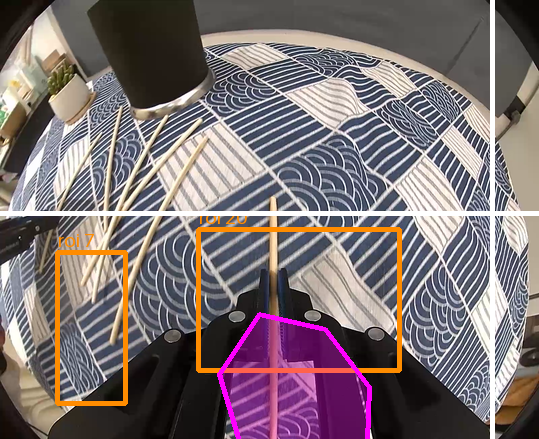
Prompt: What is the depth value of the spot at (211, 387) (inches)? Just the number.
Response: 1.6

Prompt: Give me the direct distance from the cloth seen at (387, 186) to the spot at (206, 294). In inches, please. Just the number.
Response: 6.3

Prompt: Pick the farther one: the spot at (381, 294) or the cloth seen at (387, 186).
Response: cloth seen at (387, 186)

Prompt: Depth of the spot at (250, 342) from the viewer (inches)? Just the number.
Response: 2.5

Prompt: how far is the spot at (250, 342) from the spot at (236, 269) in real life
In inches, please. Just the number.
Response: 2.8

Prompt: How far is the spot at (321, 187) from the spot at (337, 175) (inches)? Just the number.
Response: 0.7

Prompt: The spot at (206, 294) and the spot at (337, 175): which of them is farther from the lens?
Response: spot at (337, 175)

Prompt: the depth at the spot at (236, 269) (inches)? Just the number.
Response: 5.2

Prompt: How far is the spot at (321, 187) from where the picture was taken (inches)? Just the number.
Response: 5.9

